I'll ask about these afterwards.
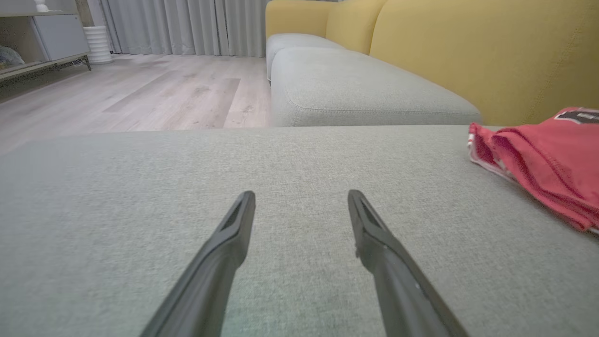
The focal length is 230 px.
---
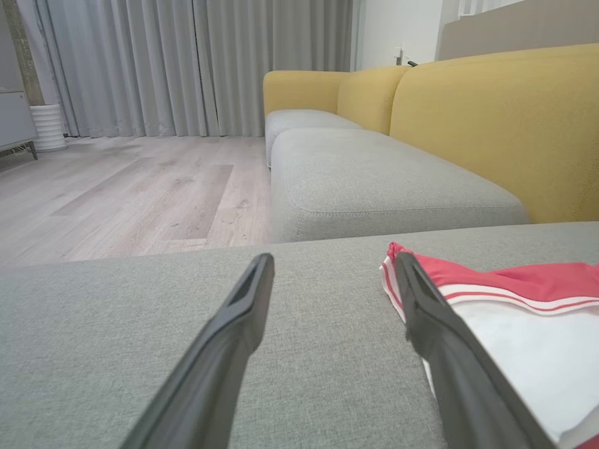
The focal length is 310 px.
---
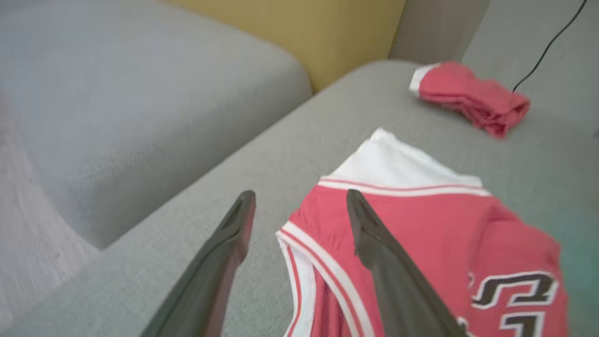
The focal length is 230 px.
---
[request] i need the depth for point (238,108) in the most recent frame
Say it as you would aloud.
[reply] four hundred fifty-four millimetres
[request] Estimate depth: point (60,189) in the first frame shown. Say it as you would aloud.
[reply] one hundred ninety-four millimetres
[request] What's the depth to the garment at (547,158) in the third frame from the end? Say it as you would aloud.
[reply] one hundred eighty-four millimetres
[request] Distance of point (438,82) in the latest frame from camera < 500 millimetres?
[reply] yes
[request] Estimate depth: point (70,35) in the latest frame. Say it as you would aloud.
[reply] five hundred sixty millimetres
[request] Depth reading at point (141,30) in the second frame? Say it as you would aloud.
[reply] three thousand one hundred four millimetres
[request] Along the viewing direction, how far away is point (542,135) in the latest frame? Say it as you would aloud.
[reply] three hundred forty-six millimetres
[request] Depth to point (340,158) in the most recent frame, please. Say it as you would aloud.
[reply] two hundred eighty-six millimetres
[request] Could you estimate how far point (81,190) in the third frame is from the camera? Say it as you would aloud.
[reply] three hundred seventeen millimetres
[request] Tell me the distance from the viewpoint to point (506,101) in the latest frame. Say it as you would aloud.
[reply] three hundred twenty-three millimetres
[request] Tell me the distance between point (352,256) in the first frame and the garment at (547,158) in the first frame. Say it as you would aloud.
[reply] one hundred ninety millimetres
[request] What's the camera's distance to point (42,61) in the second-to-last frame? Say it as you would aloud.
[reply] three thousand forty-eight millimetres
